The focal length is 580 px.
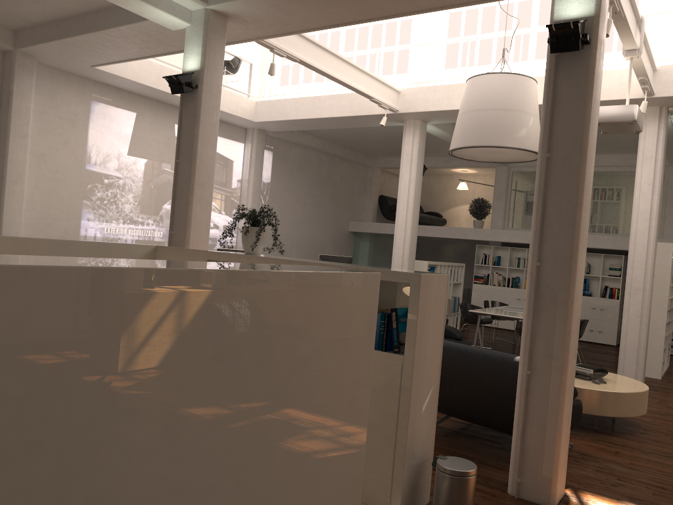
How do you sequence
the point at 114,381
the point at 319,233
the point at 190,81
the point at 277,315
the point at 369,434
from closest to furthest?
the point at 114,381 → the point at 277,315 → the point at 369,434 → the point at 190,81 → the point at 319,233

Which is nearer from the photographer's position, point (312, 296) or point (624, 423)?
point (312, 296)

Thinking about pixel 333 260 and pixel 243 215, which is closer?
pixel 243 215

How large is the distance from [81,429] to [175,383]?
44 centimetres

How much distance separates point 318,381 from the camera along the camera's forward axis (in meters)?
3.37

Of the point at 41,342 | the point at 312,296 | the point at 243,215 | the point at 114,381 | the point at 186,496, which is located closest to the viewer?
the point at 41,342

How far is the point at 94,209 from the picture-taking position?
1209 cm

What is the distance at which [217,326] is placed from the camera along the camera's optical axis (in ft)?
8.72

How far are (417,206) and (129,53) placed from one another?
6.61 metres

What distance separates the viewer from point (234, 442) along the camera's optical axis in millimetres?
2818

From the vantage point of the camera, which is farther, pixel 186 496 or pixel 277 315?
pixel 277 315

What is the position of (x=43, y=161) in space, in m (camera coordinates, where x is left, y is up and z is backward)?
(5.59, 1.73, -11.11)

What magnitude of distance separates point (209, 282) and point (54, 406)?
2.67ft

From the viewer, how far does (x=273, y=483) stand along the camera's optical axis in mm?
3097

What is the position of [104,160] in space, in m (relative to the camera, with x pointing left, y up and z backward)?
(4.85, 1.93, -12.20)

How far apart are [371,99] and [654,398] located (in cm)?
735

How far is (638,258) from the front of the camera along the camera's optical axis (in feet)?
33.8

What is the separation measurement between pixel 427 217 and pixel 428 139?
5.35 meters

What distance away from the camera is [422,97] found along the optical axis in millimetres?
11998

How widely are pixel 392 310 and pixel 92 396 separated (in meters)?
2.76

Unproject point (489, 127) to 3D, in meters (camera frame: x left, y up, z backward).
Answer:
(-2.17, 1.77, -8.23)

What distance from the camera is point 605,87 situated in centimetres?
1006

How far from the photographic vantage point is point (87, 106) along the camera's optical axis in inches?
464
